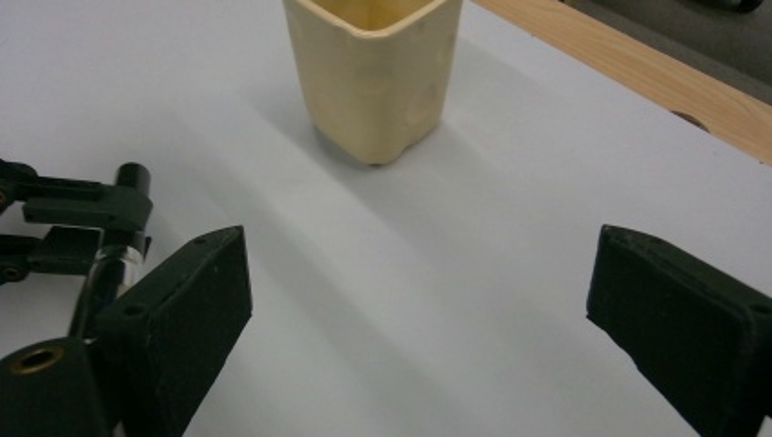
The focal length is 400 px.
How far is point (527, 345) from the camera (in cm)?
22.3
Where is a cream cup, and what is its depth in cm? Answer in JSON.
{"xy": [372, 75], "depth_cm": 20.8}
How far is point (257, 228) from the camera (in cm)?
26.0
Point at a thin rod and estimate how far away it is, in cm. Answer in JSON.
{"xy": [97, 281], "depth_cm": 15.5}
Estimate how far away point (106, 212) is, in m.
0.16
